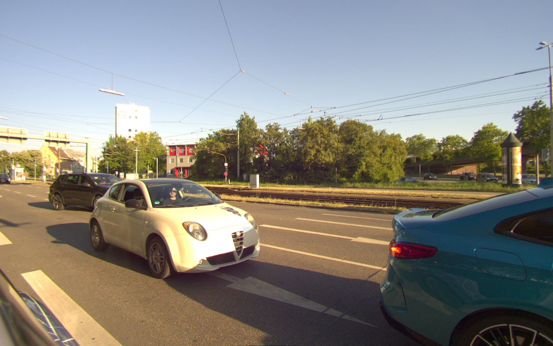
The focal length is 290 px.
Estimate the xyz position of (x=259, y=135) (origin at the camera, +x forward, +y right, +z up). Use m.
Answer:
(56.32, -2.39, 6.85)

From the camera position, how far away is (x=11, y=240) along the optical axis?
6.87 m

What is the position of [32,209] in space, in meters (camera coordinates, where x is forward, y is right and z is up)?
(13.50, -11.29, -1.71)

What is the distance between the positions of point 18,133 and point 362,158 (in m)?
46.3

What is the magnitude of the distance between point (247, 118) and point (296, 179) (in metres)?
19.5

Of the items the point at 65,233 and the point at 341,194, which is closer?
the point at 65,233

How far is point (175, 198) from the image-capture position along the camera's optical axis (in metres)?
6.03

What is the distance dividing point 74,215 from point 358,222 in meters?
10.7

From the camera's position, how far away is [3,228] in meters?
8.52

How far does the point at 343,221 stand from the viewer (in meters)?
9.28

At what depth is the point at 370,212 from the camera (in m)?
11.8

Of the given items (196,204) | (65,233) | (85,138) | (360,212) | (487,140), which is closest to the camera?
(196,204)

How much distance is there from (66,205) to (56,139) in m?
29.1

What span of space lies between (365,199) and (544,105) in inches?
2397

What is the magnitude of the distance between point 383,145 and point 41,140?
187ft

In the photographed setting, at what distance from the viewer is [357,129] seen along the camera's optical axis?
4649 centimetres

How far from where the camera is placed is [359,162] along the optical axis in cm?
4814

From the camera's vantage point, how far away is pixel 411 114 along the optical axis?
64.3 feet

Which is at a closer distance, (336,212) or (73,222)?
(73,222)

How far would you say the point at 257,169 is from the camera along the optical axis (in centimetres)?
6357

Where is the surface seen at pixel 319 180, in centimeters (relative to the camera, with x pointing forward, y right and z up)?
(4810, 799, -140)

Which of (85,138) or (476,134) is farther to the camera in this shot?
(476,134)

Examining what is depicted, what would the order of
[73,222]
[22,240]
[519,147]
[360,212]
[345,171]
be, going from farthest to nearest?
[345,171] → [519,147] → [360,212] → [73,222] → [22,240]
